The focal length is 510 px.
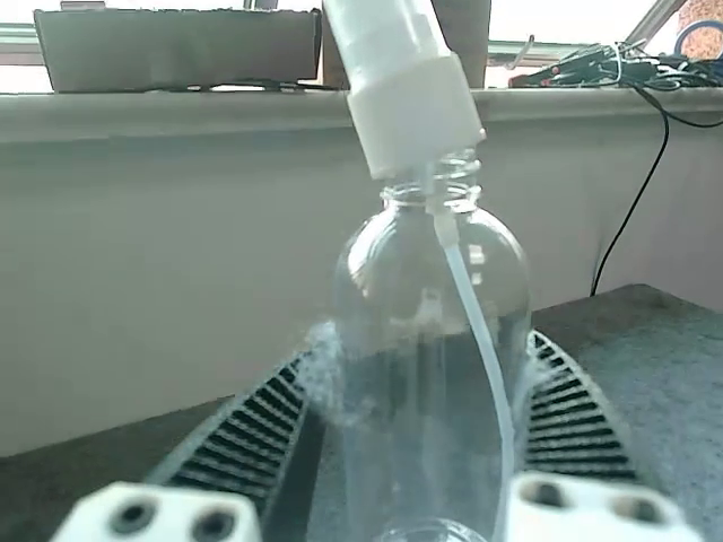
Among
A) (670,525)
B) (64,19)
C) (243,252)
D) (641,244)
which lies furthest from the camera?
(641,244)

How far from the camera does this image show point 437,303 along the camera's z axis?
0.338 feet

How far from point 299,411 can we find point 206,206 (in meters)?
0.333

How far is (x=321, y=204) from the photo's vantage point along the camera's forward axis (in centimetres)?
45.6

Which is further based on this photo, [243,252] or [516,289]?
[243,252]

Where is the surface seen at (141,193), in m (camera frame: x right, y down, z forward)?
(-0.165, -0.058, 0.385)

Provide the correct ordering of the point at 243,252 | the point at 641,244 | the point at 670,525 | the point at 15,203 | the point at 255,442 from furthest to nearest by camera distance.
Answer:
the point at 641,244
the point at 243,252
the point at 15,203
the point at 255,442
the point at 670,525

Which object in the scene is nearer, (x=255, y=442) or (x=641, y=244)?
(x=255, y=442)

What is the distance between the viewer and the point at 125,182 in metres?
0.378

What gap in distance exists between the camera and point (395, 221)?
0.105 metres

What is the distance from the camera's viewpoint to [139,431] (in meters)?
0.423

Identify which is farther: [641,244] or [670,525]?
[641,244]

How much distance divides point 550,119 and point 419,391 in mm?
513

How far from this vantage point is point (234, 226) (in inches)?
16.72

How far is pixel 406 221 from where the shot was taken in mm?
105

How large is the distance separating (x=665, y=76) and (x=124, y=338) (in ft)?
2.134

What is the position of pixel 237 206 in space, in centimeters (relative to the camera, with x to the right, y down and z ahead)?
(-10.2, -5.3, 42.1)

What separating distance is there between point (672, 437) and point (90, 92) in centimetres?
48.3

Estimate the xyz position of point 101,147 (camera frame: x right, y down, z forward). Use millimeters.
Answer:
(-185, -87, 364)

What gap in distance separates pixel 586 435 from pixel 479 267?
0.037m

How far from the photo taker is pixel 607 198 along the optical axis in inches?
24.76

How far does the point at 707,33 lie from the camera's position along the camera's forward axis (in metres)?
0.756

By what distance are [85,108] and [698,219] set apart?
2.539ft
